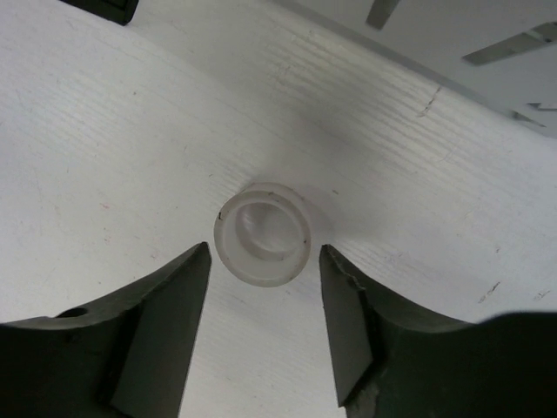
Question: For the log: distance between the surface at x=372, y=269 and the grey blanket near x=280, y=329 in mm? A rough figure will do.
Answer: Not visible

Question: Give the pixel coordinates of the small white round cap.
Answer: x=263, y=233

